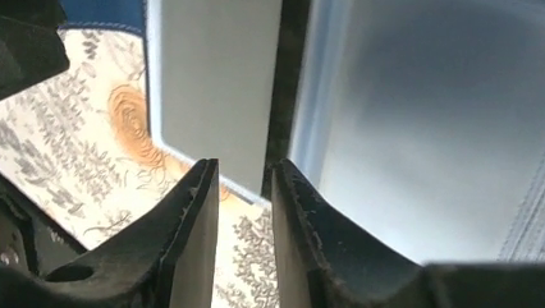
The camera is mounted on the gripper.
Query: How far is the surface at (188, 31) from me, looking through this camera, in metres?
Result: It's roughly 0.175 m from the lens.
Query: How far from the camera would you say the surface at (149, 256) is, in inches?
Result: Depth: 3.3 in.
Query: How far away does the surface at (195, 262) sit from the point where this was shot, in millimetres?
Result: Estimated at 96 mm.
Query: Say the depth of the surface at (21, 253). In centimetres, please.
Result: It's about 38.1 cm away.
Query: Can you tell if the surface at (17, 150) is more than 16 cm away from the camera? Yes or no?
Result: Yes.
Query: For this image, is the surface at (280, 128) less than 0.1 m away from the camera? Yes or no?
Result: No.
